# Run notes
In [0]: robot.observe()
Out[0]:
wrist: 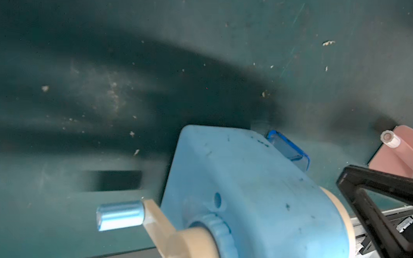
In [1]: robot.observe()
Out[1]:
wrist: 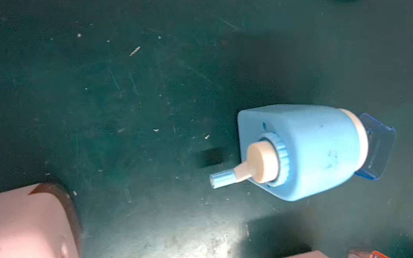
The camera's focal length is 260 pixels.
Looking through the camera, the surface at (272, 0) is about 227 mm away.
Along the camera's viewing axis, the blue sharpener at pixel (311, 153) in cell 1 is 151 mm out.
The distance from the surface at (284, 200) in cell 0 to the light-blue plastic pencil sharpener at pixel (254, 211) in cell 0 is 16 mm.
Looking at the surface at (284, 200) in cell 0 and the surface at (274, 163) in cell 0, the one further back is the surface at (274, 163) in cell 0.
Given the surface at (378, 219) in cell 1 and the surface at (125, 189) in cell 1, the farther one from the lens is the surface at (378, 219) in cell 1.
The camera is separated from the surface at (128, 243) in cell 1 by 203 mm.
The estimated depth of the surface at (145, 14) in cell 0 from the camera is 104 mm.
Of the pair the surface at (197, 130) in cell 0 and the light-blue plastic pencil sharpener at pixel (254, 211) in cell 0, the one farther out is the surface at (197, 130) in cell 0.
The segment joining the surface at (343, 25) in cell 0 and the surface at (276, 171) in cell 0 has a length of 93 mm.
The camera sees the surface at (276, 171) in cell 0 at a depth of 108 mm.
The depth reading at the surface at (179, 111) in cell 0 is 127 mm.
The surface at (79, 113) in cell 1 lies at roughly 190 mm from the camera.
